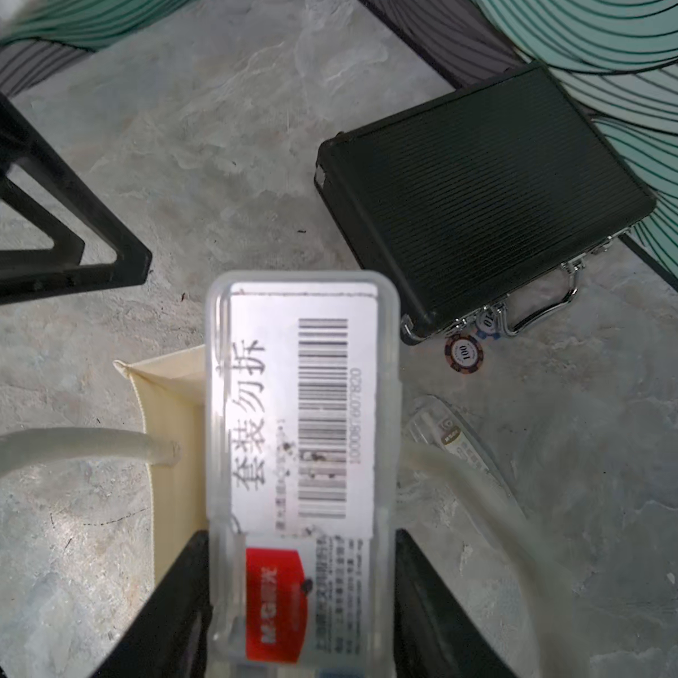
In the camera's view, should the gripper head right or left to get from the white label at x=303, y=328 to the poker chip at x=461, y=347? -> right
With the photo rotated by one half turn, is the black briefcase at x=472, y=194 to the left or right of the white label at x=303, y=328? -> left
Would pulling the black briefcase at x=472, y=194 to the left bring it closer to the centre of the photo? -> yes
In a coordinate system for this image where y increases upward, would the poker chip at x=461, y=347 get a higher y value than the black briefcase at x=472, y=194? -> no
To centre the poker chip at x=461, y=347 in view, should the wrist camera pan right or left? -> right
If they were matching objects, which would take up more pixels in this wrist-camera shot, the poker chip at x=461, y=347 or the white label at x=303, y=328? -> the white label
